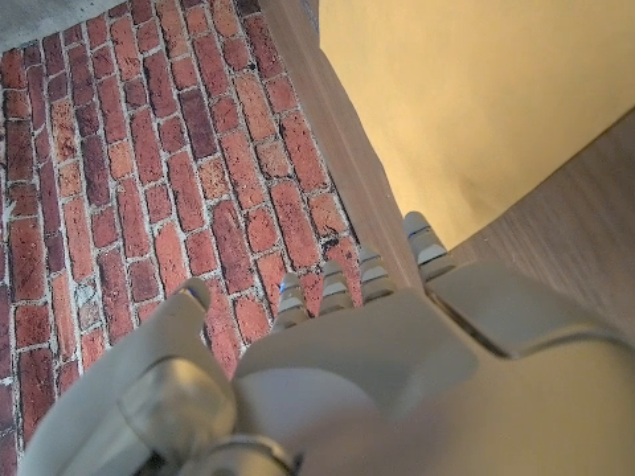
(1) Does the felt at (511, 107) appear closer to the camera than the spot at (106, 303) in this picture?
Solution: yes
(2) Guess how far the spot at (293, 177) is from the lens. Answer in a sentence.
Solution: The spot at (293, 177) appears at a camera distance of 0.636 m.
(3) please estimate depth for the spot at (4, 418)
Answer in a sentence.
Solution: Judging by eye, the spot at (4, 418) is 0.524 m from the camera.
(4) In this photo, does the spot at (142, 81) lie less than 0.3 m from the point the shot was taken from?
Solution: no
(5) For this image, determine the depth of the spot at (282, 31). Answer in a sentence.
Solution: The camera's distance to the spot at (282, 31) comes out to 0.606 m.
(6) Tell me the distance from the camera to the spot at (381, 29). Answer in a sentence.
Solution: The spot at (381, 29) sits 0.249 m from the camera.
